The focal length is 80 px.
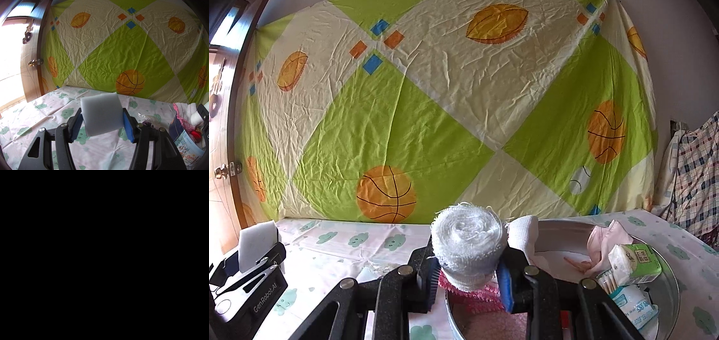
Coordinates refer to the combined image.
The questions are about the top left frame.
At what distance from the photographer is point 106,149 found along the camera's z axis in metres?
0.148

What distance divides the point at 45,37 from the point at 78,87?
0.565 m

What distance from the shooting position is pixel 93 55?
389 mm

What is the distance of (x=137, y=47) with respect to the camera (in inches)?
11.89

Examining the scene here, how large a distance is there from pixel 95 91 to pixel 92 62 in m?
0.168

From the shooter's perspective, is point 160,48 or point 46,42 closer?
point 160,48

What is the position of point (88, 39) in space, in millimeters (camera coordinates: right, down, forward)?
(-70, -268, 364)

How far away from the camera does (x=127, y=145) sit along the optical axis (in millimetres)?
156

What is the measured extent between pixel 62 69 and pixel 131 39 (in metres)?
0.467

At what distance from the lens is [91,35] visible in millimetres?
354

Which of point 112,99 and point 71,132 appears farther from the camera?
point 112,99

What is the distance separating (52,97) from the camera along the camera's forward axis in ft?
1.244

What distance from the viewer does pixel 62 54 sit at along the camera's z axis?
0.451 metres

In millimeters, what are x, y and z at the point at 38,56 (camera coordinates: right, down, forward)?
(-564, -291, 496)

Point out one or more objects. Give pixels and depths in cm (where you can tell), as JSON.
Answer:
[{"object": "cloud-print sheet", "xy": [43, 117], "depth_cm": 22.2}, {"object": "crumpled clear wrapper", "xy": [146, 116]}, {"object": "dark purple scrunchie", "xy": [147, 123]}, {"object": "wooden door", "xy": [31, 62]}, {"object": "white sponge block", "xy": [102, 114], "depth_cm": 9.9}]

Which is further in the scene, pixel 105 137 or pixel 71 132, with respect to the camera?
pixel 105 137

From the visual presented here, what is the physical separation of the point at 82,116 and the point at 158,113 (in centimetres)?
33.8

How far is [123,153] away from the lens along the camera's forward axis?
13.7 centimetres
